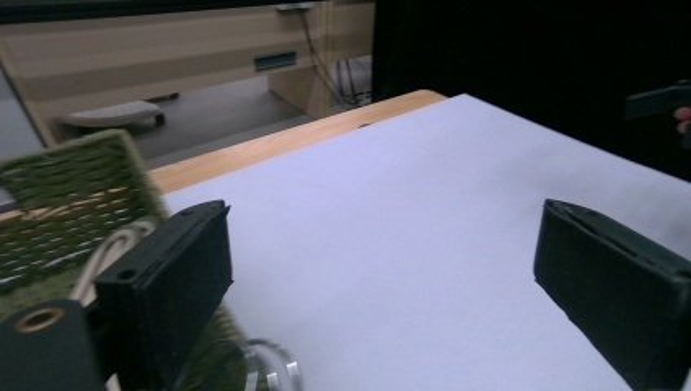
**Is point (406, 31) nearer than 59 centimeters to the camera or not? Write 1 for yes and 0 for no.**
0

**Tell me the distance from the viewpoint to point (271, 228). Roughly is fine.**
39 centimeters.

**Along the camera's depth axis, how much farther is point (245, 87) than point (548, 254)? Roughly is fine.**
214 centimeters.

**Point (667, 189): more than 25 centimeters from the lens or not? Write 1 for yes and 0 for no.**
1

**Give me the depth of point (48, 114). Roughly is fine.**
116 centimeters.

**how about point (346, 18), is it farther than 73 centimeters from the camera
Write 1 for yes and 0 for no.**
1

